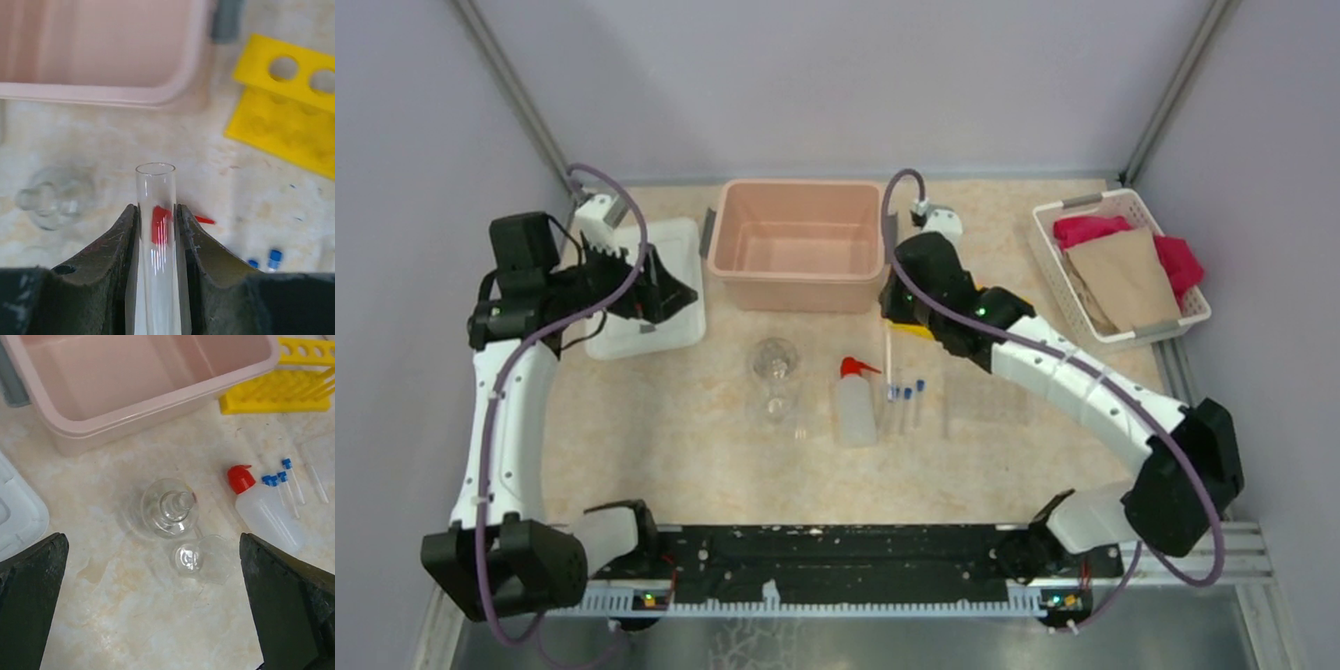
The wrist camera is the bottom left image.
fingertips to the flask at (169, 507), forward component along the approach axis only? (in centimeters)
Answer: 14.5 cm
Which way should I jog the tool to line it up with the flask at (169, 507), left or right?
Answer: right
